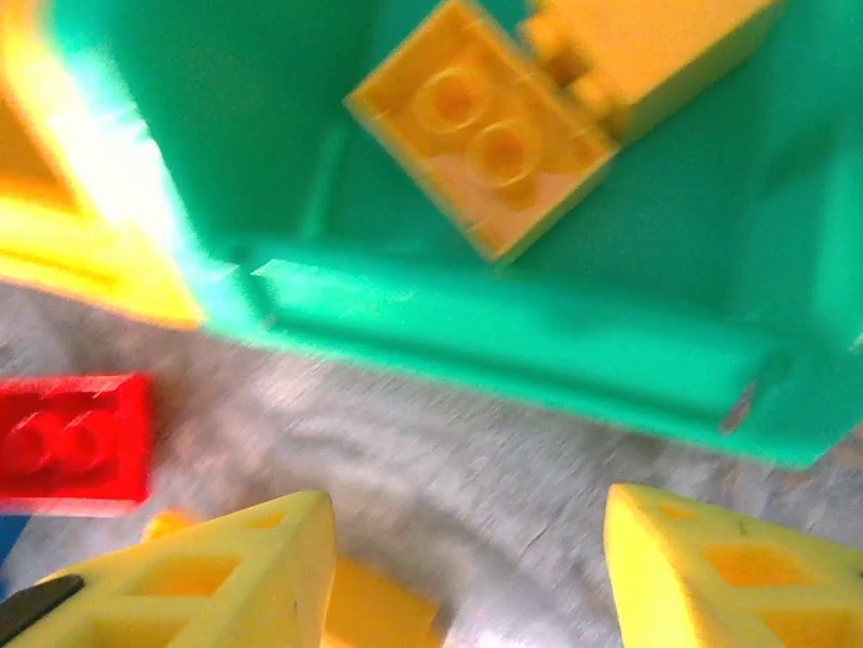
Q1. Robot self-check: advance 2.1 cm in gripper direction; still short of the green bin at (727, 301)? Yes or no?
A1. yes

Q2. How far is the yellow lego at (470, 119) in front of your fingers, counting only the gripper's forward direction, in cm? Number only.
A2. 5.2

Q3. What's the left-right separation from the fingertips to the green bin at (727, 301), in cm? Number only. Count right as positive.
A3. 5.8

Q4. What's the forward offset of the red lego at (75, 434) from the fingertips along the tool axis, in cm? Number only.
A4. 4.4

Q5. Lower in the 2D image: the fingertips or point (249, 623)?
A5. point (249, 623)

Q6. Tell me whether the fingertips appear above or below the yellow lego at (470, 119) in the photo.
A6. below

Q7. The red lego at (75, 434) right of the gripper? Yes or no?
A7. no

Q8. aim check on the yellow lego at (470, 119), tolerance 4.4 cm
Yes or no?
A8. no

